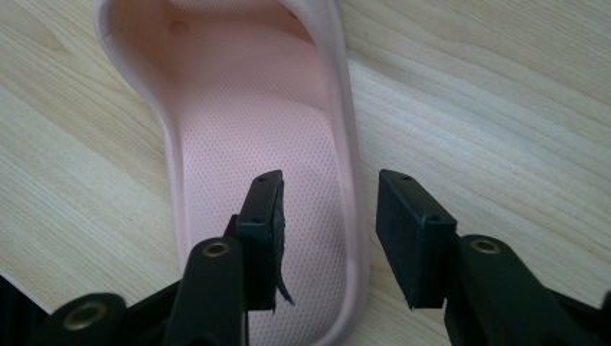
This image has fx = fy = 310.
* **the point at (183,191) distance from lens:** 5.5 in.
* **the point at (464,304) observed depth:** 2.6 in.
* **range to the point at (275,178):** 3.8 in.
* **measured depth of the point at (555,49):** 6.7 in.
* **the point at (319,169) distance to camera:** 5.4 in.
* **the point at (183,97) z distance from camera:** 5.8 in.
